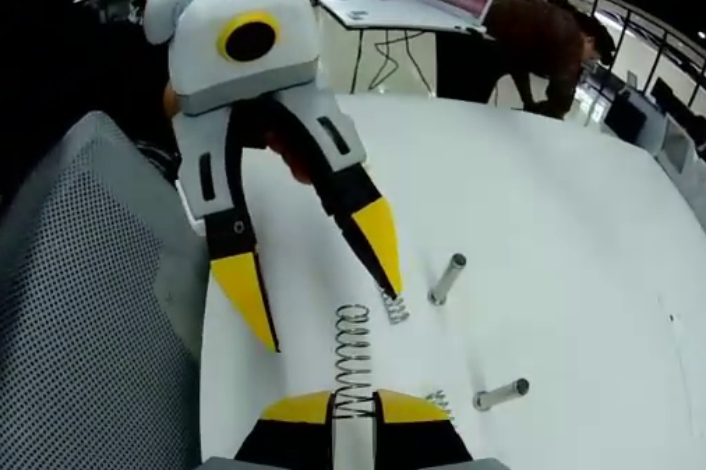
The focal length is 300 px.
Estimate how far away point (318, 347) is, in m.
0.219
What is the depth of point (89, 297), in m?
0.150
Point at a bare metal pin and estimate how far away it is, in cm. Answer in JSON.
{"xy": [458, 262], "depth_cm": 19.4}
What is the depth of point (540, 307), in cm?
24.0
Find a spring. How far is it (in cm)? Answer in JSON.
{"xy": [352, 325], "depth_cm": 23.0}
